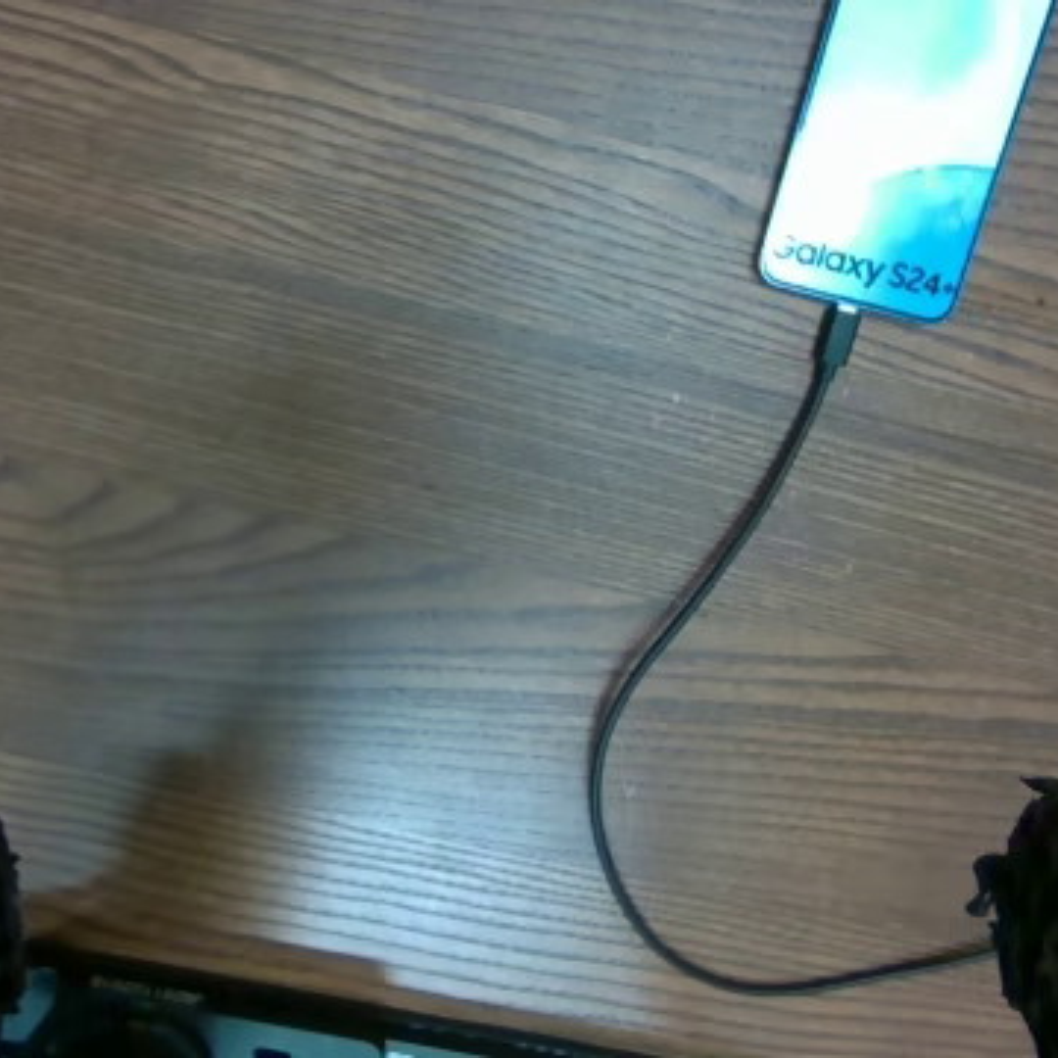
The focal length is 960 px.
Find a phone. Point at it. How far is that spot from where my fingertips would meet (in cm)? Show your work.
Where the fingertips would meet: at (472, 869), depth ≈ 9.5 cm
Phone: at (927, 60), depth ≈ 33.1 cm
Ahead = object depth - fingertip depth = 33.1 - 9.5 = 23.6 cm
Right of the fingertips ≈ 15.6 cm
Down from the fingertips ≈ -19.8 cm
Straight-line distance = sqrt(ahead^2 + right^2 + down^2) = sqrt(23.6^2 + 15.6^2 + (-19.8)^2) = 34.5 cm
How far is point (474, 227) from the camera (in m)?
0.347
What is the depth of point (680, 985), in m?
0.420
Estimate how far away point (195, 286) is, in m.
0.349
